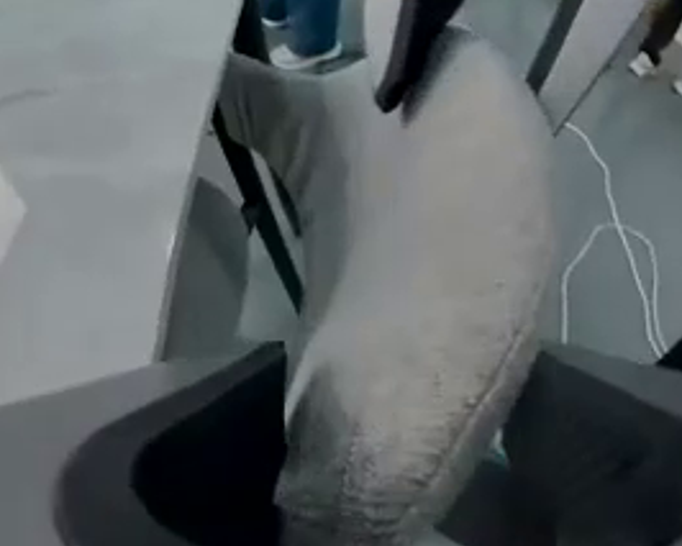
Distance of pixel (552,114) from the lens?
I'd say 12.3 cm.
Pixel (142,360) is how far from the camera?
About 13.8 cm.
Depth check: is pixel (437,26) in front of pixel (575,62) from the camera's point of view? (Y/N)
N
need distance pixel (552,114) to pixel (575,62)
About 2.2 cm, straight-line.
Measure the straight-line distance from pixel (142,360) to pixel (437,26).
Close to 18.3 cm.
